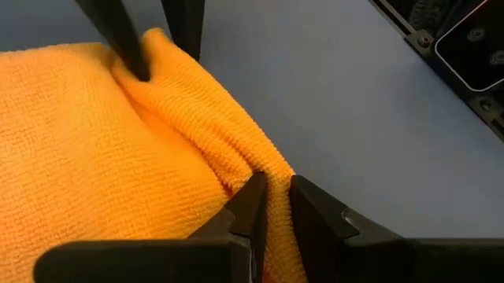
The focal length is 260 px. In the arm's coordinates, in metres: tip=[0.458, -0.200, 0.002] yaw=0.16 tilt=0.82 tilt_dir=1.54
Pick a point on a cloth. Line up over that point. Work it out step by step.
Cloth: pixel (130, 152)
Going straight down, the gripper lands at: (277, 187)
Error right in the image ≈ -0.062 m
Error up in the image ≈ 0.012 m
Image right, in the arm's axes = (cos(yaw), sin(yaw)) = (cos(0.16), sin(0.16)) = (0.987, 0.159)
Image up, in the arm's axes = (-sin(yaw), cos(yaw)) = (-0.159, 0.987)
Move = error right × image right + error up × image up = -0.062 × (0.987, 0.159) + 0.012 × (-0.159, 0.987) = (-0.063, 0.002) m
Target = tip + move = (0.458, -0.200) + (-0.063, 0.002) = (0.395, -0.198) m
Length of the move = √((-0.063)² + 0.002²) = 0.063 m
Lined up before the move (within 0.02 m)? 0.063 ≥ 0.02, so no
